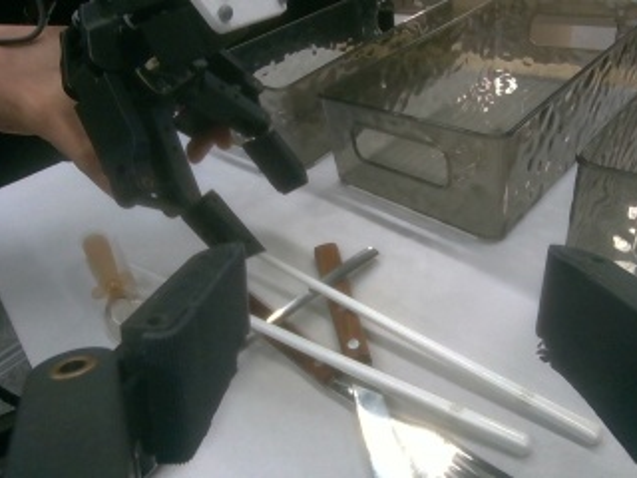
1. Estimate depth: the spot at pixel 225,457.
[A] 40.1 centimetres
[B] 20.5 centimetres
[B]
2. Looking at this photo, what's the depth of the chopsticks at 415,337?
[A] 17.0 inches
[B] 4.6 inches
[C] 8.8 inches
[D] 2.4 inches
[C]
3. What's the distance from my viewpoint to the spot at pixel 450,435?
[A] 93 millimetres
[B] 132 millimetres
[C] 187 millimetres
[C]
